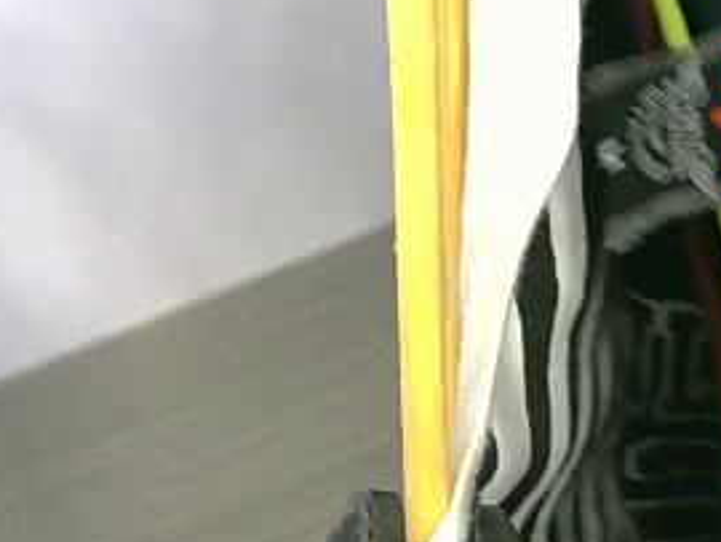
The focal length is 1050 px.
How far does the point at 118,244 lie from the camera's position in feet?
2.20

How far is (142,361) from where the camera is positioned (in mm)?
724

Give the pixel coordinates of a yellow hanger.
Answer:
[412, 145]

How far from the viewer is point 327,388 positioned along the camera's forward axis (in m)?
0.67

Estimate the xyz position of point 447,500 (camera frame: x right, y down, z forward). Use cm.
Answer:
(1.1, 2.8, 12.6)

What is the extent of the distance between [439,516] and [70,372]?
2.126 ft

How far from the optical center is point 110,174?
62.4 centimetres

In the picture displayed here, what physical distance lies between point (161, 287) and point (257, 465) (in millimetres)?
142

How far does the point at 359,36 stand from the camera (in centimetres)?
58.6

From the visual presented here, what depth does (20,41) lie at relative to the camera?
0.54 meters

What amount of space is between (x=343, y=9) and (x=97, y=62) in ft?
0.42

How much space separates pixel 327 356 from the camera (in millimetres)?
680

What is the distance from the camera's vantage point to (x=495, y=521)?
0.412 feet

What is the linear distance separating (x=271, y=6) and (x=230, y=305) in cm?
23.4

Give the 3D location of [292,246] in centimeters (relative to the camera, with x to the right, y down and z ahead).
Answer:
(-4.4, -1.4, 71.5)
